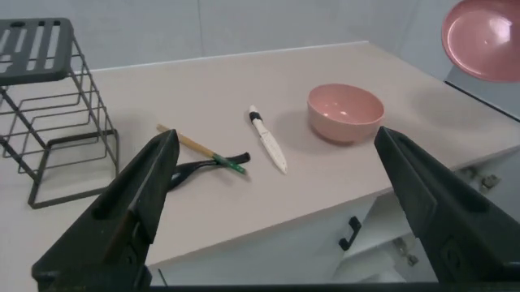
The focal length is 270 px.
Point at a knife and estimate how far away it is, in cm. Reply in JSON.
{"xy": [272, 152], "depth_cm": 49.4}
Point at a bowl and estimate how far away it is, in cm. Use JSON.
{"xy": [344, 111], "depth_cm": 58.1}
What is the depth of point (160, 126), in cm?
53.7
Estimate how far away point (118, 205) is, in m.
0.082
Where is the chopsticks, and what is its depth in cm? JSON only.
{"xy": [195, 146], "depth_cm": 48.3}
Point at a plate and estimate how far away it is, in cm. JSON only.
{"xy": [483, 36], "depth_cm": 48.3}
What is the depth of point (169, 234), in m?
0.363
